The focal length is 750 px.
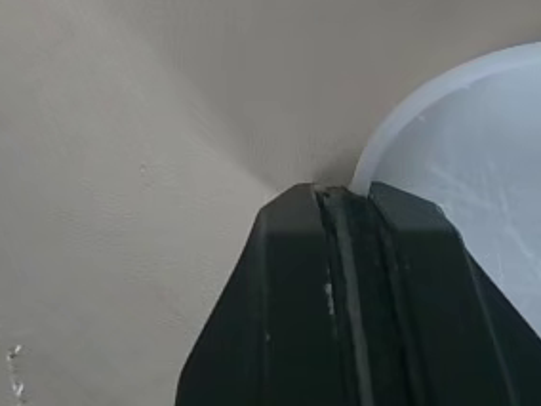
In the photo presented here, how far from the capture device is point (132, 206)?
0.119m

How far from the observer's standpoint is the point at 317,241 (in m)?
0.074

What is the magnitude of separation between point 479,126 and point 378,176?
0.015 metres

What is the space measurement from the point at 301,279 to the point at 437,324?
0.013m

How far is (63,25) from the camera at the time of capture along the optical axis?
0.111 metres

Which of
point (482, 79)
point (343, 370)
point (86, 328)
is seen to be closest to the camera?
point (343, 370)

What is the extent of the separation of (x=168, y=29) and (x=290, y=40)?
1.8cm

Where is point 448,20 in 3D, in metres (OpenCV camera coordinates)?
(0.025, -0.025, 0.101)

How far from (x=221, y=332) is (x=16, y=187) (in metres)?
0.066

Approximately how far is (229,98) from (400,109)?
2.6 centimetres

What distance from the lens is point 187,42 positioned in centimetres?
10.8

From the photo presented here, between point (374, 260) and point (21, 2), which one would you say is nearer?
point (374, 260)

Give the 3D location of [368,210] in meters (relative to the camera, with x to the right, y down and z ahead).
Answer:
(0.010, 0.001, 0.080)

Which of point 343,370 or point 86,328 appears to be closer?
point 343,370

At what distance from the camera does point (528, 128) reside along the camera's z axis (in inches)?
3.68

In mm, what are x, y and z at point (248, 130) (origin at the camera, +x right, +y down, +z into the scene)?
(-3, -11, 111)

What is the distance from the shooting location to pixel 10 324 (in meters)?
0.129

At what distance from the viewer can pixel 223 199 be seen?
0.380 ft

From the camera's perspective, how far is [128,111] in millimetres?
114

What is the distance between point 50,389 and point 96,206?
0.116ft

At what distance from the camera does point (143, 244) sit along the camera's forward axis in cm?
12.1

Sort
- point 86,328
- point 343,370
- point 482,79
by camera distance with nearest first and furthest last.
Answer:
point 343,370, point 482,79, point 86,328

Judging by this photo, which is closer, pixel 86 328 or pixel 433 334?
pixel 433 334
